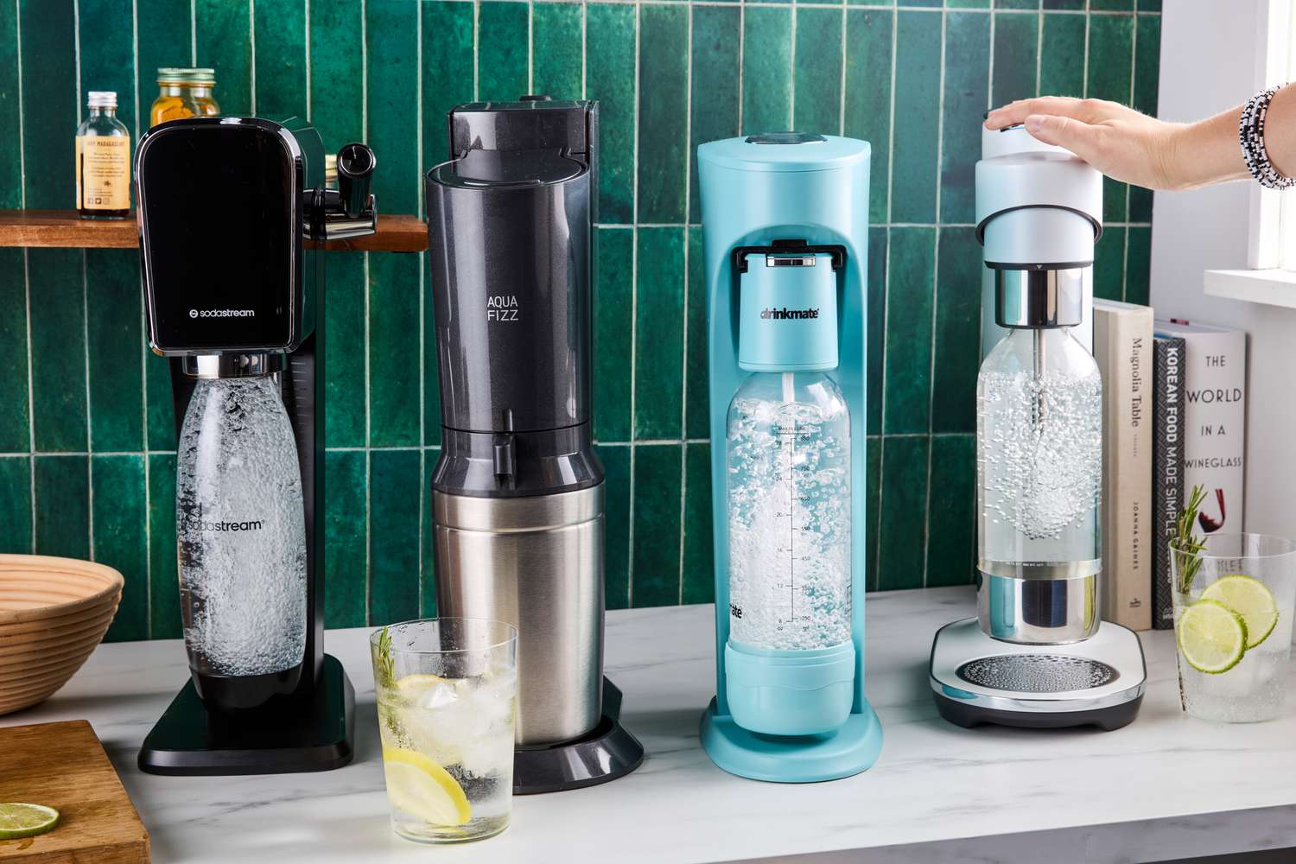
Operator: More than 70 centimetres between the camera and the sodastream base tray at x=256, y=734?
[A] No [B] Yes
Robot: [B] Yes
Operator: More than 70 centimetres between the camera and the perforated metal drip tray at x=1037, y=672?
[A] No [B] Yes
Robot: [B] Yes
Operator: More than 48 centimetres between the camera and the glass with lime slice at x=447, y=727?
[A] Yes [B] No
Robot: [A] Yes
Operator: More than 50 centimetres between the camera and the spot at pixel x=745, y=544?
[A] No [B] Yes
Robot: [B] Yes
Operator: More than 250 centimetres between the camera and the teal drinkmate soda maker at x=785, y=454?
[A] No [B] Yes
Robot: [A] No
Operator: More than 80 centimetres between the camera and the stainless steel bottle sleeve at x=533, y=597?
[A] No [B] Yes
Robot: [B] Yes
